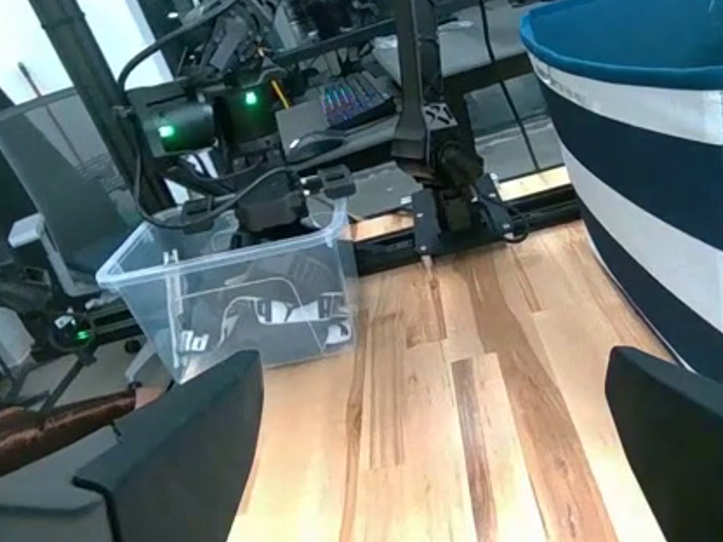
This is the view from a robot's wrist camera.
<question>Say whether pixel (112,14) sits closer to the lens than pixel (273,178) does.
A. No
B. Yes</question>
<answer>A.</answer>
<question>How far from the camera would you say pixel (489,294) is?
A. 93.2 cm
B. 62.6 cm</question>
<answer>B.</answer>
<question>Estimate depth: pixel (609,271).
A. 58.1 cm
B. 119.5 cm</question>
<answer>A.</answer>
